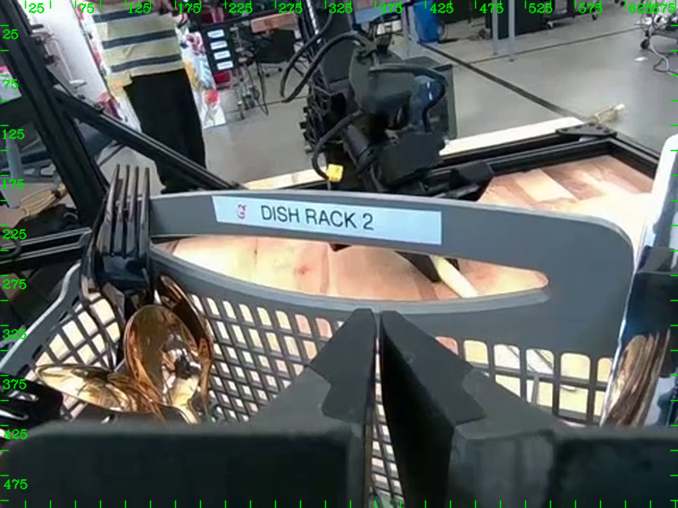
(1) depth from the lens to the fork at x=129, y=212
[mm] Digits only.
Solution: 219
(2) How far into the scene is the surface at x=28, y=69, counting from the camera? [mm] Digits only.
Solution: 546
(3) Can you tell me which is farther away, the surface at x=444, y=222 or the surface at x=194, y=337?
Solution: surface at x=194, y=337
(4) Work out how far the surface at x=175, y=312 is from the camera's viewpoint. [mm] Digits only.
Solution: 232
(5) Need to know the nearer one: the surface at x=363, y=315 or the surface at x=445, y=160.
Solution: surface at x=363, y=315
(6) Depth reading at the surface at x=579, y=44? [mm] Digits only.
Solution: 4281
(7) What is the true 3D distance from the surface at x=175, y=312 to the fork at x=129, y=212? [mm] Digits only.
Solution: 54
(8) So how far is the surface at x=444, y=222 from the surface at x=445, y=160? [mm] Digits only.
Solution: 563
